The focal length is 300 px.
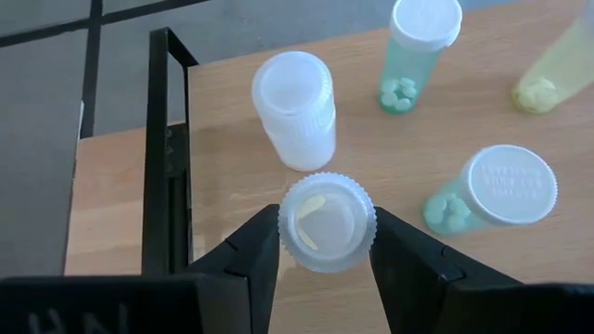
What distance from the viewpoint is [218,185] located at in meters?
0.171

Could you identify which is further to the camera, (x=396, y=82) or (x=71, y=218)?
(x=71, y=218)

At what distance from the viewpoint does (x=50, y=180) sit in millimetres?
1331

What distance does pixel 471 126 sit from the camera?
16.2 centimetres

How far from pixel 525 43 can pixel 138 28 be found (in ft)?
5.851

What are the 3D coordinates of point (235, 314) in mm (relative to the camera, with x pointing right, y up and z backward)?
(-11, -26, -53)

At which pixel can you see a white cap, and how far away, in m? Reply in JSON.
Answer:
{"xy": [327, 223], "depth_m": 0.095}

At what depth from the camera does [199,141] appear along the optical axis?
0.181 m

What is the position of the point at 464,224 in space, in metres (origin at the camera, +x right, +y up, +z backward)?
(0.075, -0.025, -0.137)

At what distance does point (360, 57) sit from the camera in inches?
7.23

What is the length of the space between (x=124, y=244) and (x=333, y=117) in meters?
0.291

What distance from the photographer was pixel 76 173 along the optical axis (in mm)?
350

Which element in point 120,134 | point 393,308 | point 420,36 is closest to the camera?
point 393,308

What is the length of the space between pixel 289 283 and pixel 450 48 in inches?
6.39

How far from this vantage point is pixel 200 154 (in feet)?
0.585

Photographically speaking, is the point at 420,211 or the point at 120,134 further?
the point at 120,134

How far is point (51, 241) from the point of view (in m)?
1.241

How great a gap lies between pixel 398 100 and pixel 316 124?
67 mm

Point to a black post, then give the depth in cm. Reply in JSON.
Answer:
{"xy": [167, 147], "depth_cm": 14.6}
